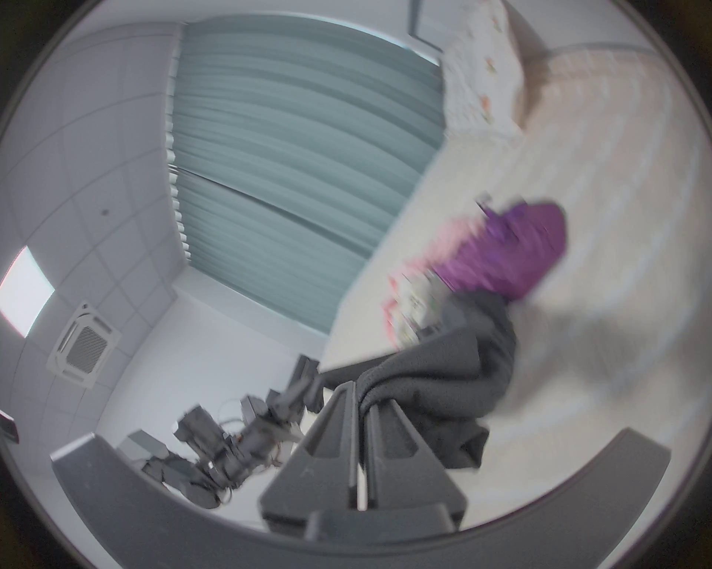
| which nearer the spot at (501, 435) or the spot at (293, 212) | The spot at (501, 435) |
| nearer item, the spot at (214, 295) vs the spot at (521, 296) | The spot at (521, 296) |
| estimated depth of the spot at (198, 393) | 203 cm |
| the spot at (266, 264) depth (from camera) | 226 cm |
| camera range to the spot at (211, 218) | 191 cm |
| the spot at (211, 218) to the spot at (521, 296) straight line | 273 cm |
